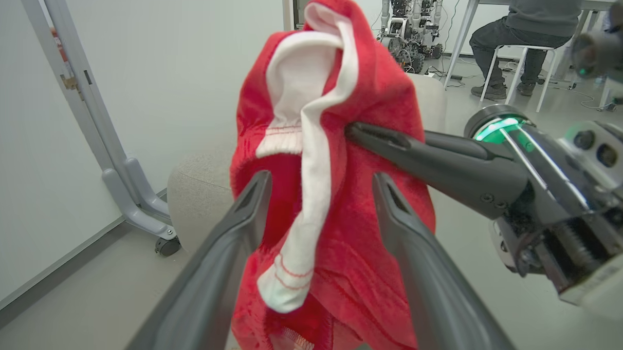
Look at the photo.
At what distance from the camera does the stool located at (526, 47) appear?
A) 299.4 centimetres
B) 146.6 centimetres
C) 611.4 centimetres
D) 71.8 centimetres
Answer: B
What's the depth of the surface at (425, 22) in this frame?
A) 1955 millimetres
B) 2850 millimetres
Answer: B
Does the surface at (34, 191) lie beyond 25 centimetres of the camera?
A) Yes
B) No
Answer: A
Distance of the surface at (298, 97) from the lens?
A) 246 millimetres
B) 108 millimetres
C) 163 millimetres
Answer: B
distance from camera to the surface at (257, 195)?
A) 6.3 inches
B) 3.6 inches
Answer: B
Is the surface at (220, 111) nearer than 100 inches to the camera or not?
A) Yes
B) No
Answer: A
